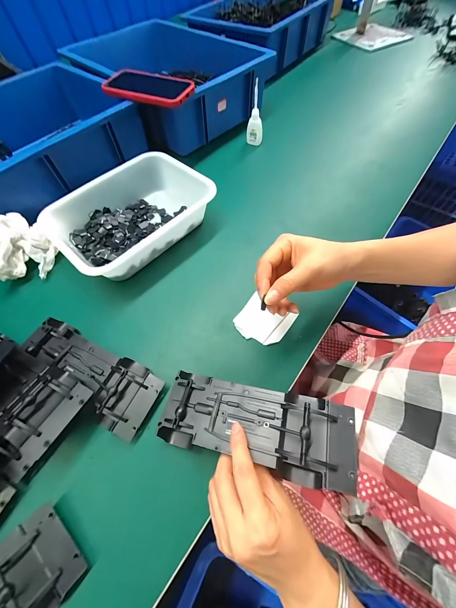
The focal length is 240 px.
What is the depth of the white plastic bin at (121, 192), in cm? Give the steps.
Edge pixels: (68, 260), (191, 168)
Real size ≈ 26.3 cm
Size in the image = √((191 - 68)² + (260 - 168)²) = 154 px
Depth = focal length · real size / size in the image = 240 · 26.3 / 154 = 41.0 cm
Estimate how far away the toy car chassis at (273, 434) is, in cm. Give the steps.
Edge pixels: (161, 413), (357, 452)
Real size ≈ 20.4 cm
Size in the image = √((357 - 161)² + (452 - 413)²) = 200 px
Depth = focal length · real size / size in the image = 240 · 20.4 / 200 = 24.5 cm
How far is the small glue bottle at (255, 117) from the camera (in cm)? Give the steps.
Edge pixels: (256, 78), (256, 146)
Real size ≈ 14.8 cm
Size in the image = 146 - 78 = 68 px
Depth = focal length · real size / size in the image = 240 · 14.8 / 68 = 52.2 cm
